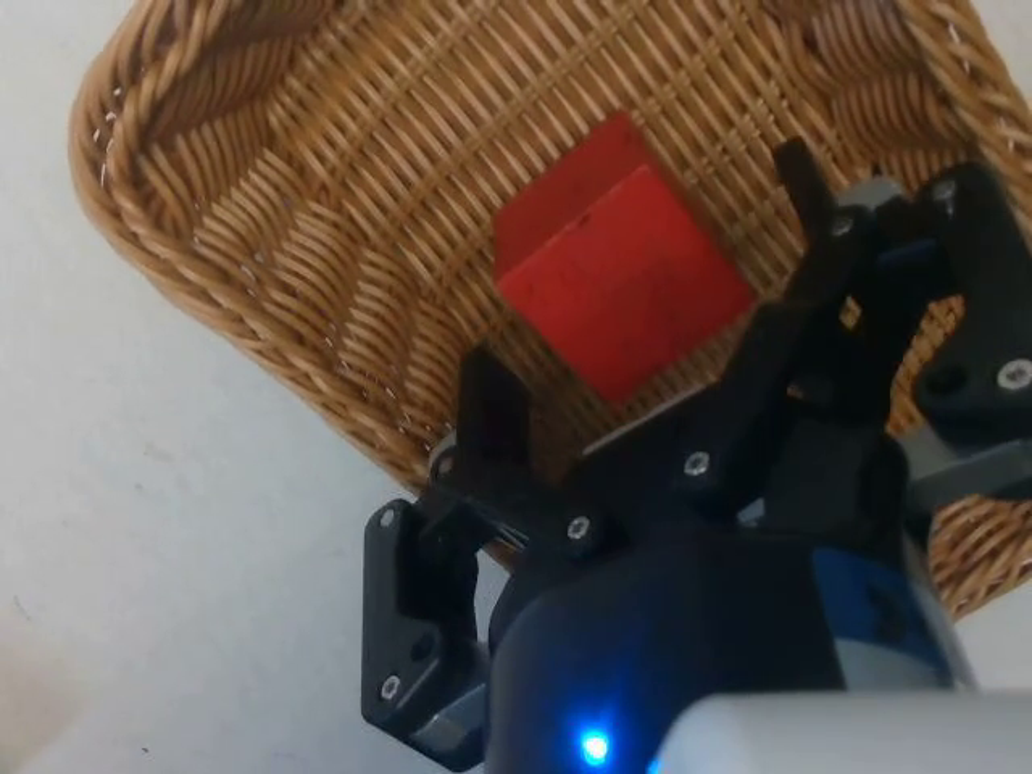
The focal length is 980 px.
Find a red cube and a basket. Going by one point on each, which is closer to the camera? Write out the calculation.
Red cube: at (607, 265), depth ≈ 24.4 cm
Basket: at (302, 165), depth ≈ 28.8 cm
Comparison: 24.4 < 28.8
Closer to the camera: red cube
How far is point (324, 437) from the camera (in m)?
0.356
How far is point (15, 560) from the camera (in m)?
0.378
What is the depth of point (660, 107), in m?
0.285
